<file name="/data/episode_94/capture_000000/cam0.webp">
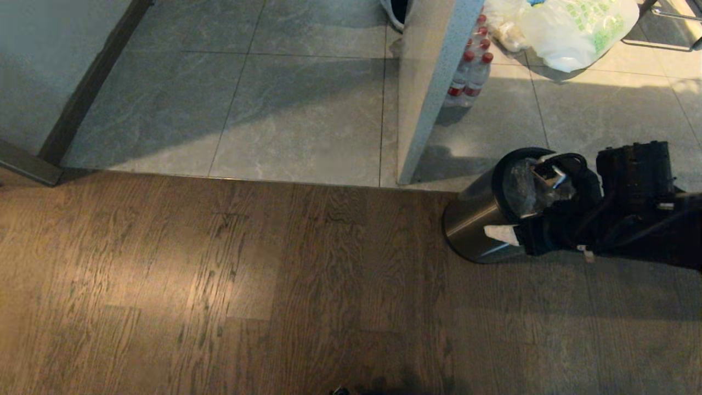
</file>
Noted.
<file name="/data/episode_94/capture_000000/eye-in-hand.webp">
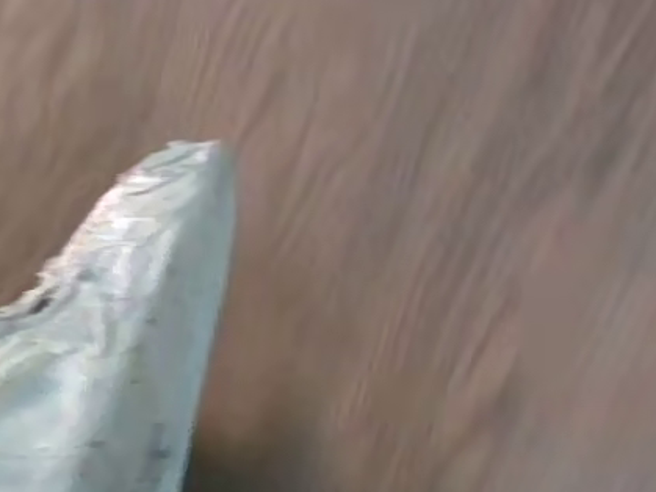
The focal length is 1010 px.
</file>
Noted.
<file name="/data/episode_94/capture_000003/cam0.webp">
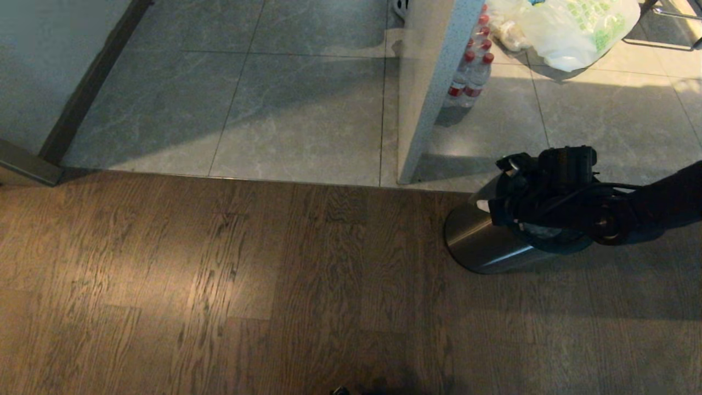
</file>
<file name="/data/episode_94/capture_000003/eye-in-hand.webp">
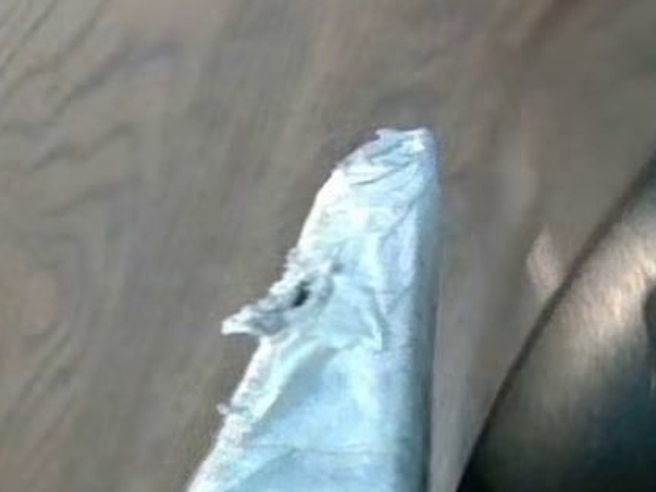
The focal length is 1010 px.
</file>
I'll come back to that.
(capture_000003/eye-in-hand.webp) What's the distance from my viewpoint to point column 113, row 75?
45.0 cm.
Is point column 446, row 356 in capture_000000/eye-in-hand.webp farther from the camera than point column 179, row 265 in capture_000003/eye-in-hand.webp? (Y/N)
Y.
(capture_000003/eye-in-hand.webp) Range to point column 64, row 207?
46.8 cm.
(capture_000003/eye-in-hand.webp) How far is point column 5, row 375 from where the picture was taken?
49.3 cm.
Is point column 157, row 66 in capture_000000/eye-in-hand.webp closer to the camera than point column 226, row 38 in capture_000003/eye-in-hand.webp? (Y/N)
N.
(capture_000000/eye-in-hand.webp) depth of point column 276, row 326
61.5 cm.
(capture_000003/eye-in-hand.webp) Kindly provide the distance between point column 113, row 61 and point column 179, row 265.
9.2 cm.
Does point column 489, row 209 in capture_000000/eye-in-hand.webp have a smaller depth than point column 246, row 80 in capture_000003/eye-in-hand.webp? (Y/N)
N.
